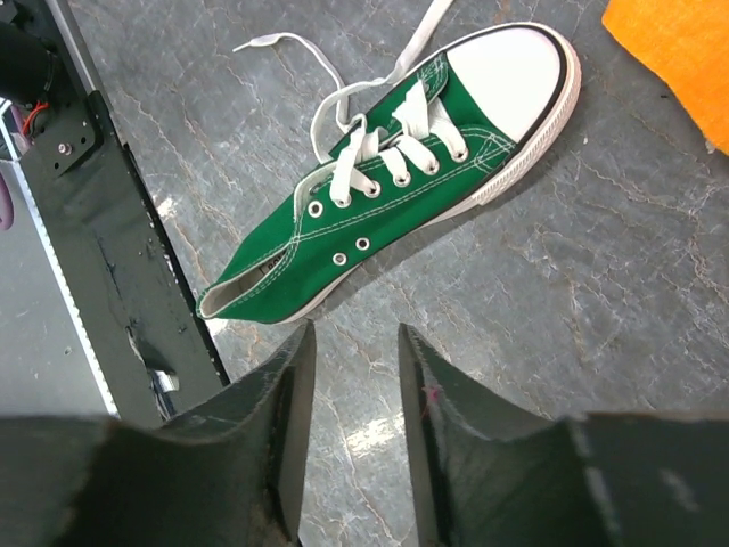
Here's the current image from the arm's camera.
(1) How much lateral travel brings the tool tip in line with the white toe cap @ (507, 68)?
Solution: 8.1 centimetres to the right
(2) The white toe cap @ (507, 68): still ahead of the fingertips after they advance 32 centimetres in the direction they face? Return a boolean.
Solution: False
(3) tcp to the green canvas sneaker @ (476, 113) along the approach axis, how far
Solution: Around 14.1 centimetres
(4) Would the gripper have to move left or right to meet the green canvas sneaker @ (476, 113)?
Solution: Right
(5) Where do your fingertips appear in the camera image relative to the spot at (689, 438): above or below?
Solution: Above
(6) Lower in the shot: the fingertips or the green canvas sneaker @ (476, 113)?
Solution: The fingertips
